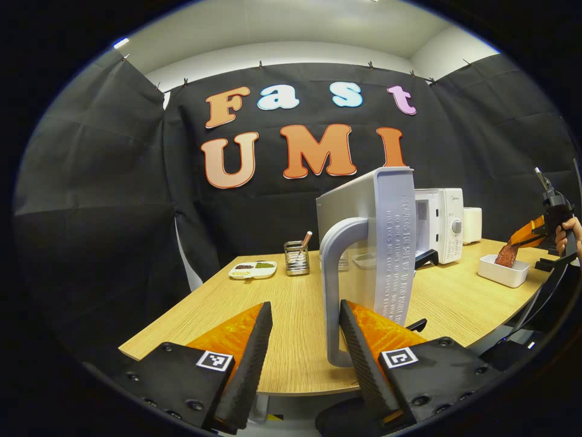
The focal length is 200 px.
Where along the depth axis is the wooden table near (287,303), counting from the camera?
(a) 0.73 metres
(b) 0.40 metres
(c) 1.32 metres
b
I want to know how far the point at (362,159) is from the camera.
(a) 1.82 metres
(b) 0.44 metres
(c) 0.90 metres
c
Which object lies further away from the lens, the point at (224,263) or the divided plate near (253,269)?
(a) the divided plate near (253,269)
(b) the point at (224,263)
b
